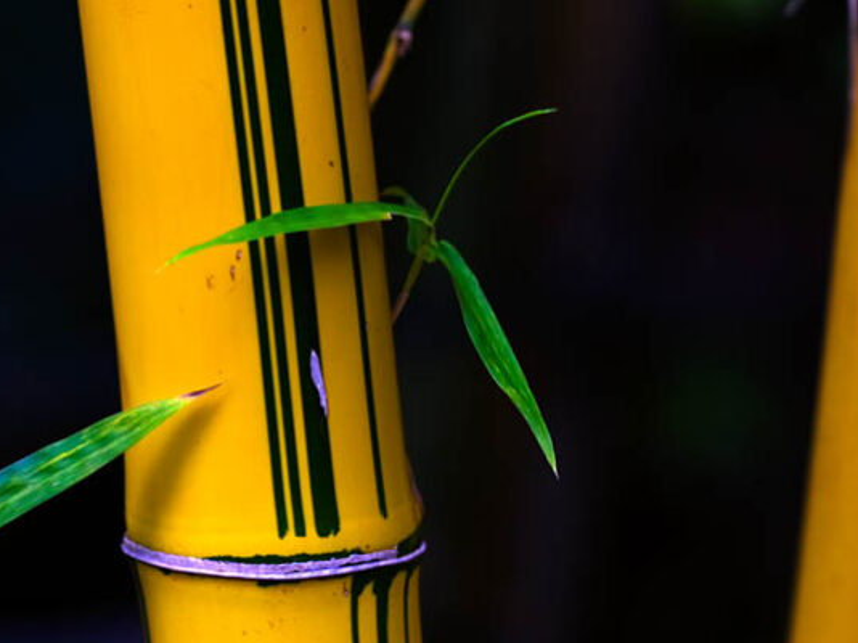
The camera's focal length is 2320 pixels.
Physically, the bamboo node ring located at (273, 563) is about 74 millimetres in length.
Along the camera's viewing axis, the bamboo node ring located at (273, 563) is 585 millimetres out.
